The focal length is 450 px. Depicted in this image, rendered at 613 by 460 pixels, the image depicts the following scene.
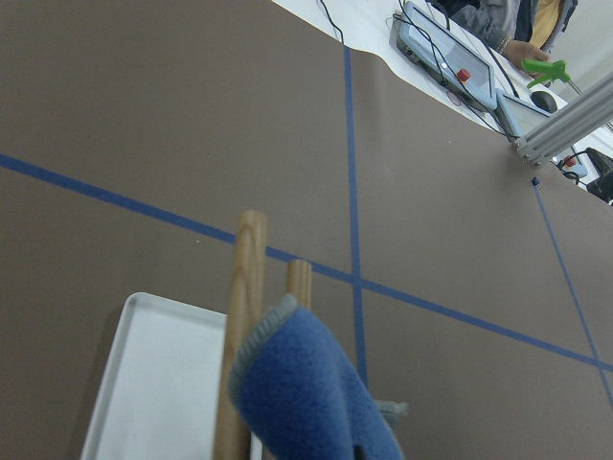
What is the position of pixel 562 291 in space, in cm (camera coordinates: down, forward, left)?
(8.5, 64.1, -36.8)

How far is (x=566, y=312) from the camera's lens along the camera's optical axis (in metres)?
0.617

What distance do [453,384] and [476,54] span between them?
1.029 metres

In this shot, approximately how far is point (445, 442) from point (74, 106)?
0.424 meters

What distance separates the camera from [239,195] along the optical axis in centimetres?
40.8

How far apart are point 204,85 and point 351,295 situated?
25.7 centimetres

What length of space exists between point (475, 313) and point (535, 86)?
4.032 feet

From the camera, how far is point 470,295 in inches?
20.42

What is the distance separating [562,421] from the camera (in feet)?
1.621

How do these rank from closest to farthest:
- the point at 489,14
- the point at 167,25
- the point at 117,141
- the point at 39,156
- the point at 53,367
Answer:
the point at 53,367, the point at 39,156, the point at 117,141, the point at 167,25, the point at 489,14

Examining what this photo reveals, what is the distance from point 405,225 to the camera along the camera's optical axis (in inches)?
20.44

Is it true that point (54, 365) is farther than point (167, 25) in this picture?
No

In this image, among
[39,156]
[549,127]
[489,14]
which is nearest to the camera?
[39,156]

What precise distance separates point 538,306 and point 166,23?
22.32 inches

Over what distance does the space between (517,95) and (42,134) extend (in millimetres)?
1263

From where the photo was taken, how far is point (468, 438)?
409 millimetres

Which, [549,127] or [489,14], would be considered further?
[489,14]

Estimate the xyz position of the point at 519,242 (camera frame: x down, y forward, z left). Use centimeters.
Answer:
(1.5, 64.5, -30.8)

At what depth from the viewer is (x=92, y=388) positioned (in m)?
0.269

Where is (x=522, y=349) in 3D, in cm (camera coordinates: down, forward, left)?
(13.7, 52.1, -25.2)

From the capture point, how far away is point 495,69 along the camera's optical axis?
1.317 m

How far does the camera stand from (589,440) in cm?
50.3

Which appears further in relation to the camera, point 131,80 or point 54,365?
point 131,80
